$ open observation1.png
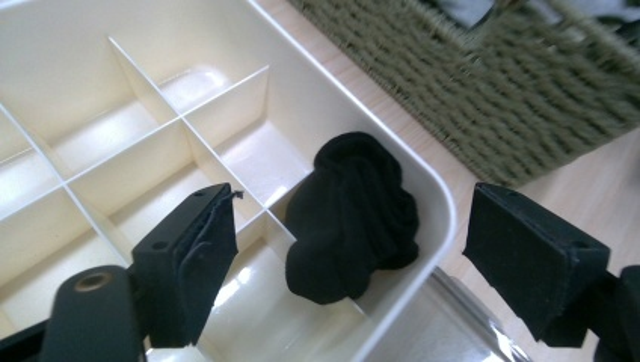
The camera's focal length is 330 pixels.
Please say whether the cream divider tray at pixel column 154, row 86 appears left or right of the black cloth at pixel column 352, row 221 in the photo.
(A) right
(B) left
B
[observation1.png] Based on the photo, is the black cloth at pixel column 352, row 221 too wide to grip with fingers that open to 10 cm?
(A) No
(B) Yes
A
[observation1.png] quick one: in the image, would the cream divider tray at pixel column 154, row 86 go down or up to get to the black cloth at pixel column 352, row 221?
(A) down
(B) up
A
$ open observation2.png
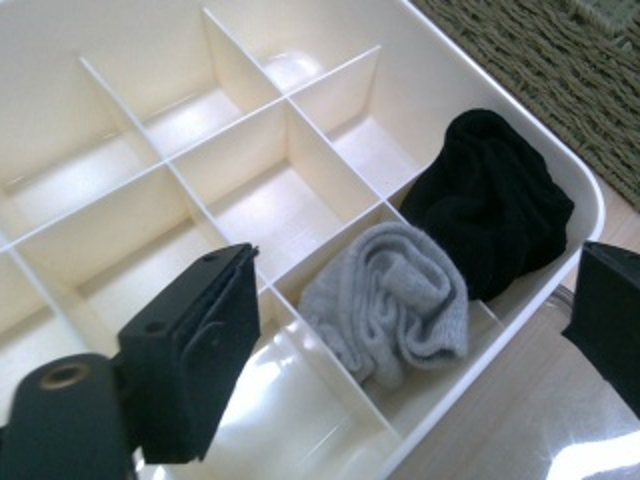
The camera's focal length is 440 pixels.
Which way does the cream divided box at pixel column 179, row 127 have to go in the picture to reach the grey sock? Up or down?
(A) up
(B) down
B
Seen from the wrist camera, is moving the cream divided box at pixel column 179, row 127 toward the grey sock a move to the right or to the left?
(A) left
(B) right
B
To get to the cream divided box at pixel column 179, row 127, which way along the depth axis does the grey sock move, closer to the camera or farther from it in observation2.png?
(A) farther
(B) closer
A
